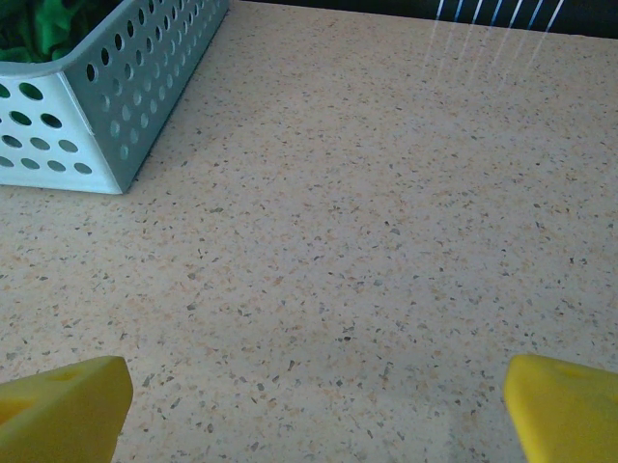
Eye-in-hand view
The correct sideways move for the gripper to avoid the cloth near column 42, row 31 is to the right.
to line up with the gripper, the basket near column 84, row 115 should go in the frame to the right.
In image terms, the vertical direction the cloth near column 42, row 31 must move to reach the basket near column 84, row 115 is down.
